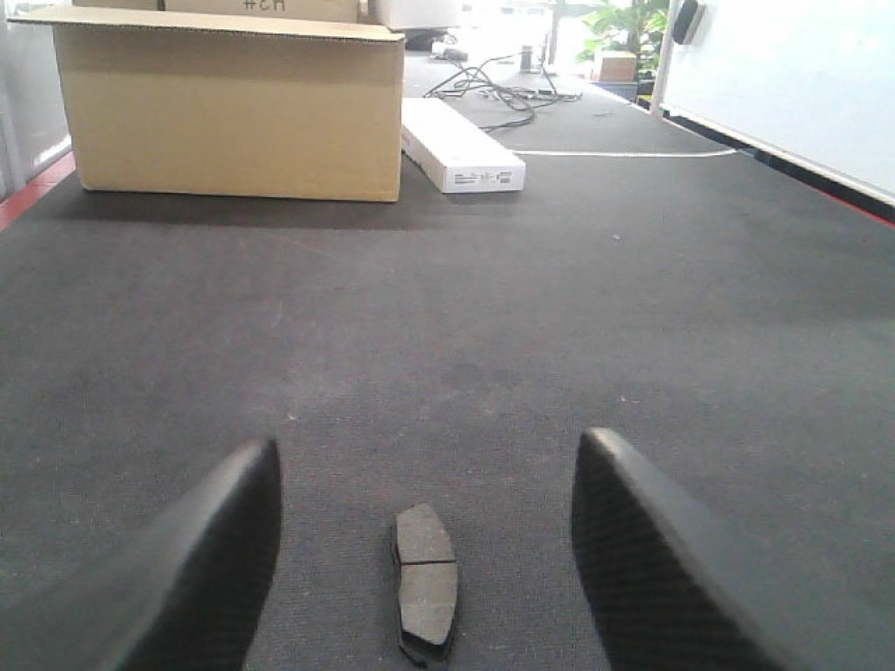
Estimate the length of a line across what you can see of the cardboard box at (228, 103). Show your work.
Actual size ≈ 44.6 cm
Endpoints: (64, 97), (399, 111)
Size in the image = √((399 − 64)² + (111 − 97)²) = 335 px
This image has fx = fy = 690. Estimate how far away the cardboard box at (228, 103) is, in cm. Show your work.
Distance from the camera = focal length × actual size / size in the image = 690 × 44.6 / 335 = 91.9 cm
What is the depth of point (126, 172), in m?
0.98
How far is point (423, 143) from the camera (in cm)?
119.8
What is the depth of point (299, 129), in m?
0.97
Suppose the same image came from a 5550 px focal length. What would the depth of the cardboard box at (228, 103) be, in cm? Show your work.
Distance from the camera = focal length × actual size / size in the image = 5550 × 44.6 / 335 = 738.9 cm
